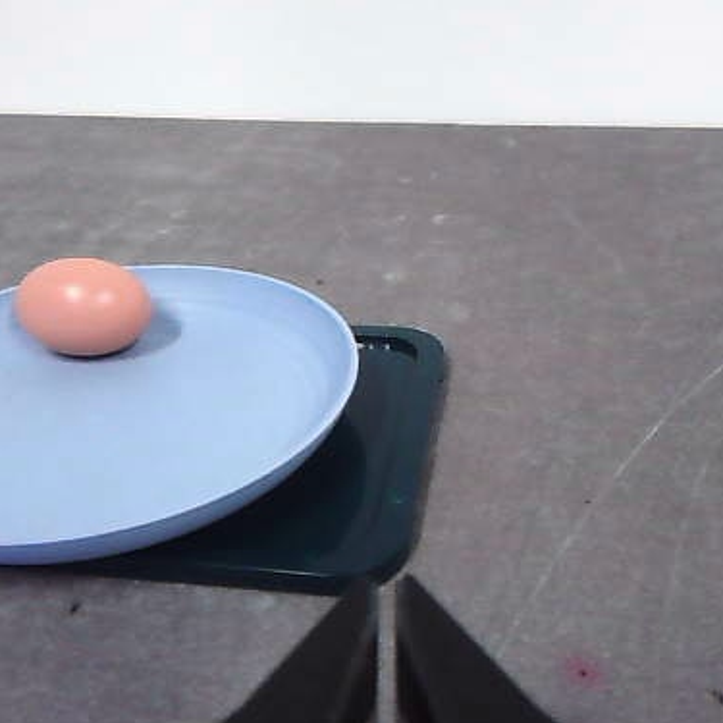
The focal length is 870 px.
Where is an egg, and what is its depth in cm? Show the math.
Pixel: (85, 307)
Opposite edges: (82, 259), (82, 355)
Size in pixels = 355 - 259 = 96 px
Physical size ~ 4.2 cm
Distance = focal length * physical size / size in pixels = 870 * 4.2 / 96 = 38.1 cm
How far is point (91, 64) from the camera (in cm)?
72.1
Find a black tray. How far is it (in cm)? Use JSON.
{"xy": [338, 525], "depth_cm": 30.0}
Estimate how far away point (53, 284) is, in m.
0.370
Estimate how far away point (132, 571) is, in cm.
28.7
